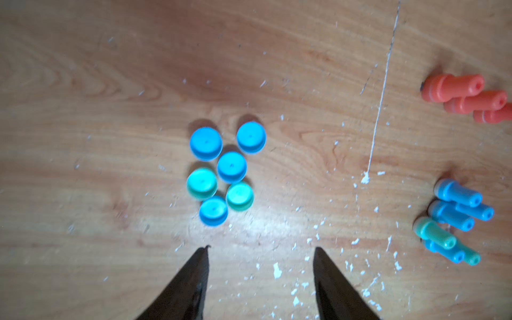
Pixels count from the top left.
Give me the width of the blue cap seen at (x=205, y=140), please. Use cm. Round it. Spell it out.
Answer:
Three centimetres
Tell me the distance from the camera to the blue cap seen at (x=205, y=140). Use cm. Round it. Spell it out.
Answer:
Fifteen centimetres
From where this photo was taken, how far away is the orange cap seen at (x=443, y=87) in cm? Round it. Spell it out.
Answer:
Eighteen centimetres
